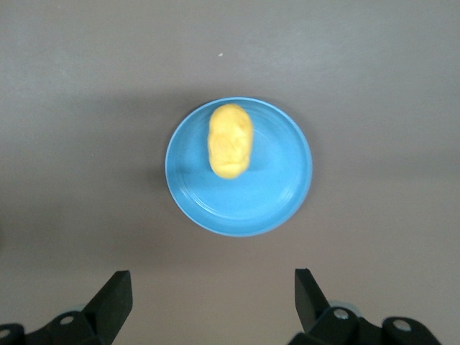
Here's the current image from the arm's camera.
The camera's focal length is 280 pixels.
What distance separates the plate at (x=246, y=205) from the camera? Measure in cm.
Answer: Its depth is about 41.2 cm.
What advance is still needed to bring the fingertips level with the yellow potato at (x=231, y=136)? Measure in cm.
Answer: Looks like 18.0 cm.
how much to move the arm left or right and up or down so it lines up with the yellow potato at (x=231, y=136)
Measure in cm.
Answer: 1.2 cm to the right and 8.4 cm up should do it.
Side of the plate at (x=246, y=205) with respect to the end effector: left or right?
Answer: Looks like right.
